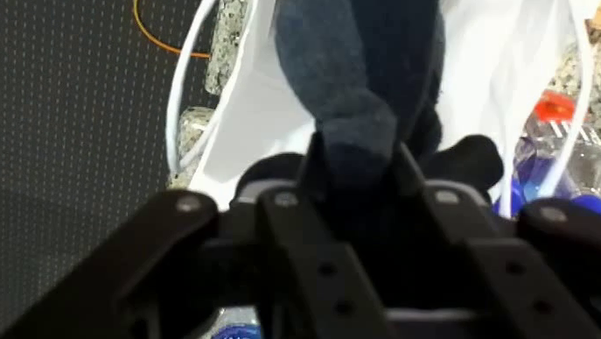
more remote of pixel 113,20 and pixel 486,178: pixel 113,20
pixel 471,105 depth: 37.0 centimetres
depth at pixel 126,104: 161.7 centimetres
